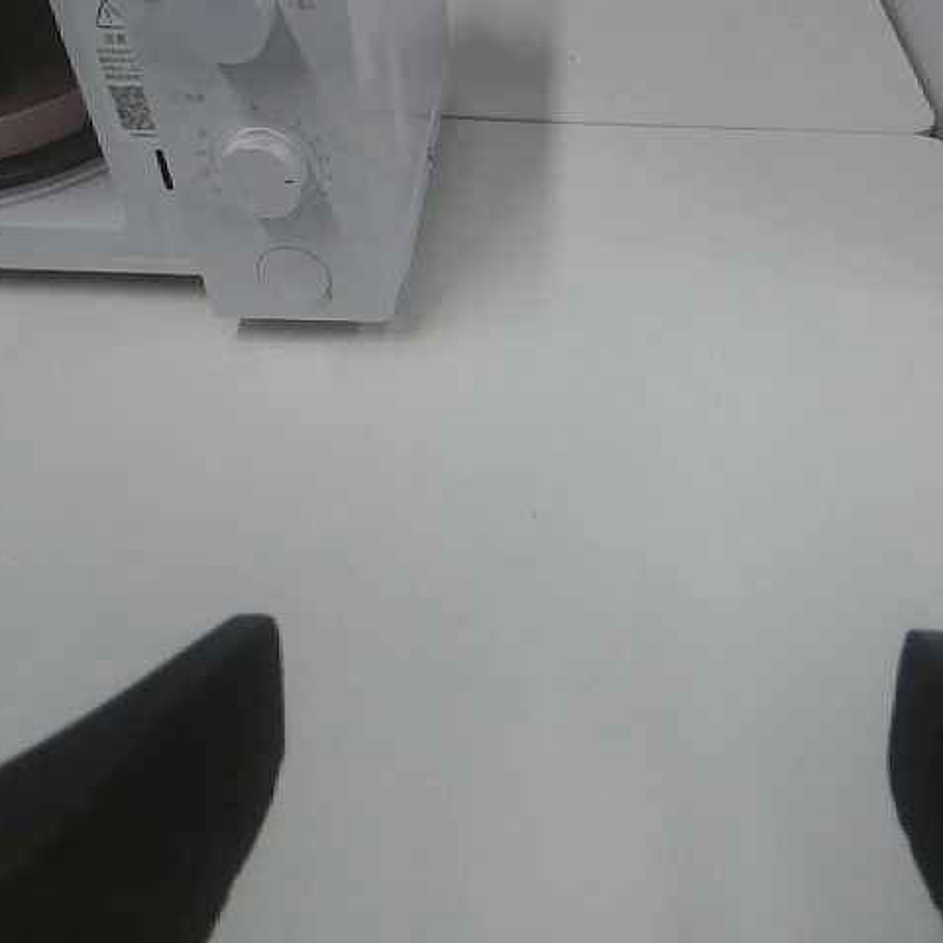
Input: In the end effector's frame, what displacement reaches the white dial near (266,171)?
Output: left: 14.0 cm / up: 2.5 cm / forward: 35.0 cm
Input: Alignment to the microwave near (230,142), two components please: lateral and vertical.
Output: left: 15.6 cm / up: 3.7 cm
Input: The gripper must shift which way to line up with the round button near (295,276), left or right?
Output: left
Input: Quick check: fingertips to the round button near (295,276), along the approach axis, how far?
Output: approximately 39.1 cm
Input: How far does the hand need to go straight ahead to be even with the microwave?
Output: approximately 35.7 cm
